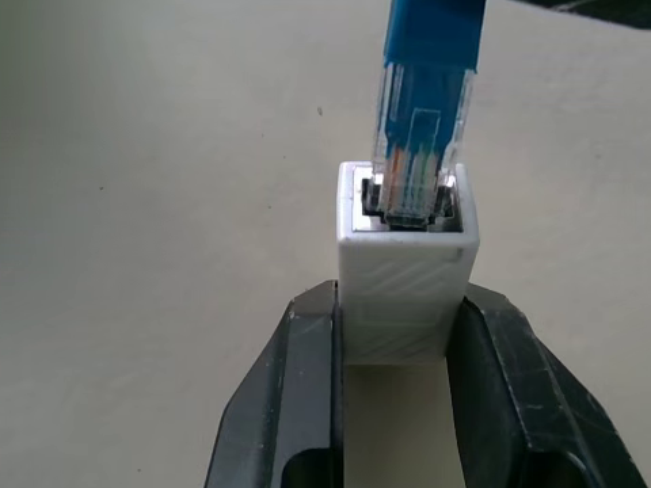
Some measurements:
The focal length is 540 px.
Between the point at (452,313) and the white coupler at pixel (406,270), what's the distance?

The distance separating the point at (452,313) and the white coupler at pixel (406,270) is roughly 1.3 centimeters.

the depth at the white coupler at pixel (406,270)?

The depth at the white coupler at pixel (406,270) is 7.8 centimeters.

Give the depth of the point at (452,313) relative to the camera.

The depth at the point at (452,313) is 8.4 centimeters.

So how far is the point at (103,422) from the point at (102,338)?

The point at (103,422) and the point at (102,338) are 1.6 centimeters apart.

Along the viewing direction, how far away is the point at (102,338)?

The estimated depth of the point at (102,338) from the camera is 10.5 centimeters.

Between the point at (322,305) and the point at (102,288), how much farther out is the latter?

In this image, the point at (102,288) is behind the point at (322,305) by roughly 2.7 centimeters.

